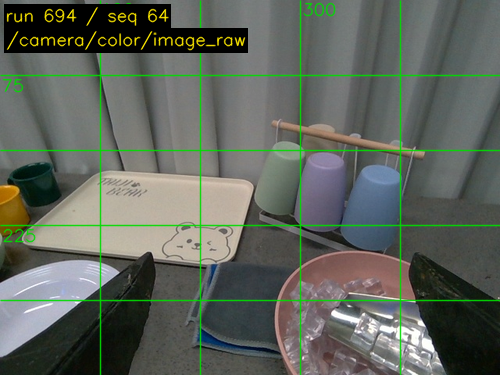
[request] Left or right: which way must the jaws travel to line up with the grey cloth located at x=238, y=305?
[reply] left
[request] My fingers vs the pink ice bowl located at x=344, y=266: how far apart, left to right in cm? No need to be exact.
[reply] right: 11
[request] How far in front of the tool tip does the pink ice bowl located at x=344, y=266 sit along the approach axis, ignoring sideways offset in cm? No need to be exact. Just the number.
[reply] 21
